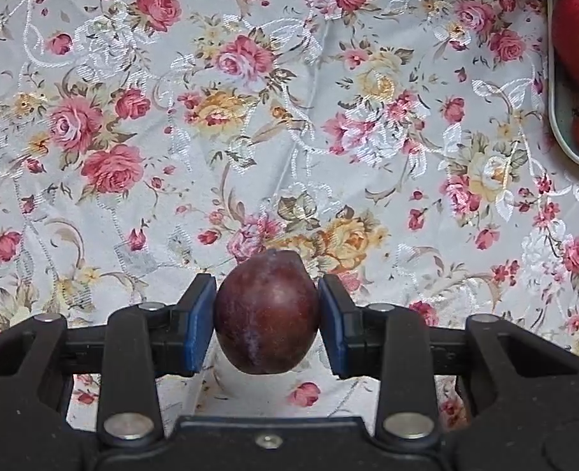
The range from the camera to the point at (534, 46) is 24.9 centimetres.
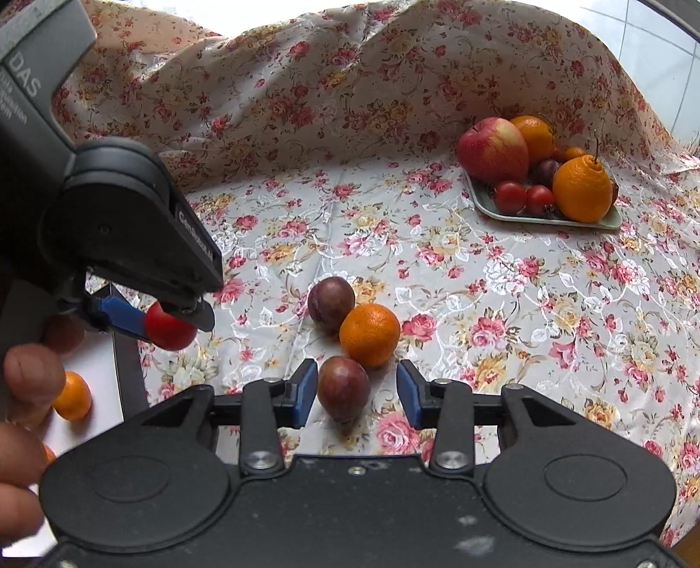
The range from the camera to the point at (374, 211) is 30.4 centimetres.
